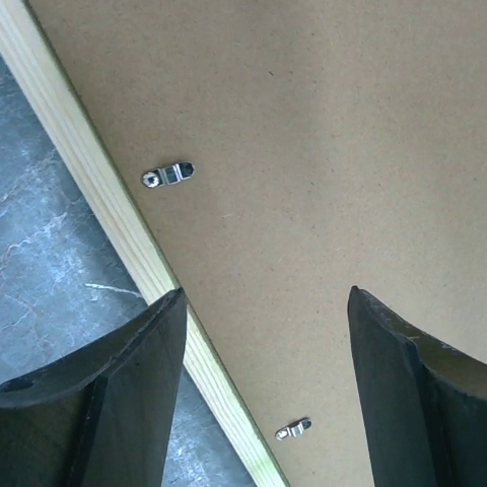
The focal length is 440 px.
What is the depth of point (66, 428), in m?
0.061
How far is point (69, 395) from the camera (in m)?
0.066
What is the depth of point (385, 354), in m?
0.102
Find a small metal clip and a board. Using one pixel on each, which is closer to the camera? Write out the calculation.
Small metal clip: pixel (297, 426), depth ~ 27.3 cm
Board: pixel (414, 103), depth ~ 23.0 cm
Compare the depths: 23.0 < 27.3
Closer: board
